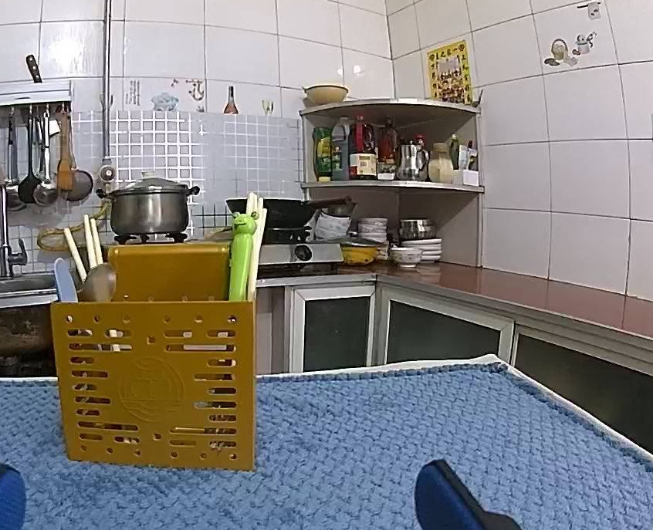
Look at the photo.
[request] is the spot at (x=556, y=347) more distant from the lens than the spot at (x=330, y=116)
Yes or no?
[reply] No.
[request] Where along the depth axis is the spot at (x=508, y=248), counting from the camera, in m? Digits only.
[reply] 1.75
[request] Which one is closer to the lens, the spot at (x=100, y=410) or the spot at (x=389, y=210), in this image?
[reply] spot at (x=100, y=410)
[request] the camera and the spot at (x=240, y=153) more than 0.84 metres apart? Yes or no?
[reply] Yes.
